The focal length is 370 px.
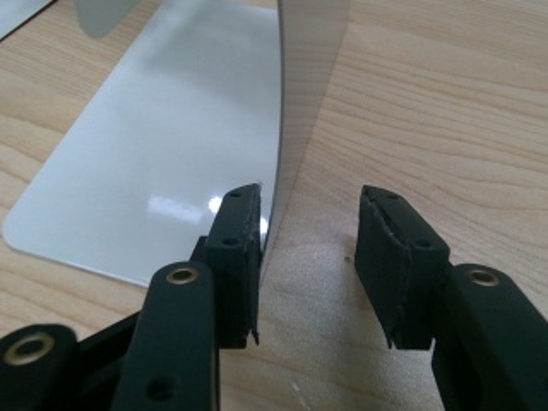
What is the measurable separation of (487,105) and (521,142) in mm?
20

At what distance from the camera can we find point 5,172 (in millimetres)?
132

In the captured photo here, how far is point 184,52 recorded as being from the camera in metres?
0.160

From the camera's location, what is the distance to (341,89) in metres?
0.146

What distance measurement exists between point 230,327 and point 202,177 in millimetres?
64

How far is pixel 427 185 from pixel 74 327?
11.5 centimetres

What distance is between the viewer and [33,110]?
14.7cm

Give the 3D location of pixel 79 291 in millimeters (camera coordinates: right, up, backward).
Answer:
(-56, -25, -108)

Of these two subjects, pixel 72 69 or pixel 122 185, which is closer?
pixel 122 185

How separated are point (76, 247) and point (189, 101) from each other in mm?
67

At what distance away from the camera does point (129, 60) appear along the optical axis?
15.9 centimetres

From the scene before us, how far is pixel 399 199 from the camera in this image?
87 millimetres

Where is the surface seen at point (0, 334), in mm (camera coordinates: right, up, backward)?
(-75, -36, -103)

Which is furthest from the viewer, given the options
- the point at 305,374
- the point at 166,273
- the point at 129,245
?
the point at 129,245

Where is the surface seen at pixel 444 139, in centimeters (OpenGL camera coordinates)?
(6.1, 2.4, -13.2)

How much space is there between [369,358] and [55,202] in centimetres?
10.9

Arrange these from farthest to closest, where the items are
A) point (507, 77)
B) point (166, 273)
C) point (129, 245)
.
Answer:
point (507, 77), point (129, 245), point (166, 273)

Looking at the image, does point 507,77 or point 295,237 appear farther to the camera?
point 507,77

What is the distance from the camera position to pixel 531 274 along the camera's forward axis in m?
0.106

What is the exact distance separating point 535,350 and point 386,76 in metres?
0.123

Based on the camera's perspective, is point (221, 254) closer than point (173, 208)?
Yes

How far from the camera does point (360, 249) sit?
10.3 centimetres

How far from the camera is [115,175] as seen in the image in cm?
12.9
